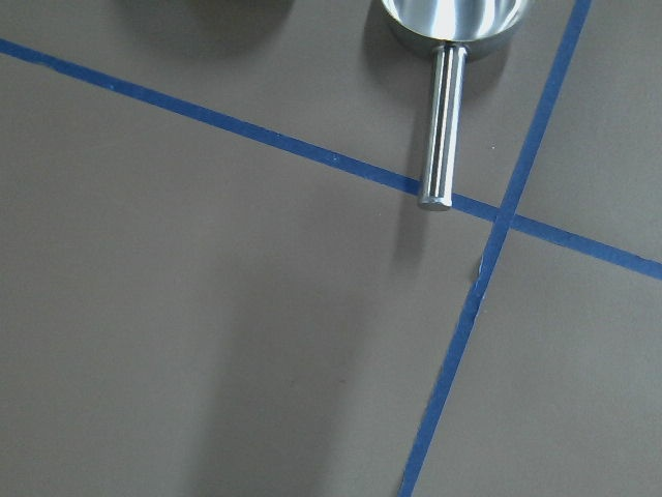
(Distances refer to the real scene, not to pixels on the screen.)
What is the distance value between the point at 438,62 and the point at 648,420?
25.7 cm

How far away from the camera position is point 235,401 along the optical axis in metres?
0.324

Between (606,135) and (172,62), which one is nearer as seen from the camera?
(606,135)

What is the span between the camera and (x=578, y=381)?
11.96 inches

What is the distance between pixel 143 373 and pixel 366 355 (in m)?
0.155

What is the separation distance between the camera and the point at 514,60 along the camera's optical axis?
1.032ft

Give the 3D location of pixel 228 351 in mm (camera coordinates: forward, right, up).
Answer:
(326, -71, -71)

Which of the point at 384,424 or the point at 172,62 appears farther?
the point at 172,62

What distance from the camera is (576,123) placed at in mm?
310

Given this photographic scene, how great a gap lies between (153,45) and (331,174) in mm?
158

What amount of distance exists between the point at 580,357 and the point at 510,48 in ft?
0.676

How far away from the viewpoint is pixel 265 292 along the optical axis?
0.325m

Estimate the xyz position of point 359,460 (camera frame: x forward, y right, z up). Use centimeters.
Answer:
(31.5, 1.8, -14.0)

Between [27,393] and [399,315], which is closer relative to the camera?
[399,315]

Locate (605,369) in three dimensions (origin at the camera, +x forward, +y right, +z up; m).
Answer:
(0.302, 0.173, -0.077)

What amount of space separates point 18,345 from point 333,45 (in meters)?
0.307

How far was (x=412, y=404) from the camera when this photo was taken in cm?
31.3

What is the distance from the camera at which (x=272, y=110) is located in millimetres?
329

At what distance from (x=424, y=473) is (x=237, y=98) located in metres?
0.280

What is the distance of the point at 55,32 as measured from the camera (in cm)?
34.6

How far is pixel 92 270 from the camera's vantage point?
1.107 feet
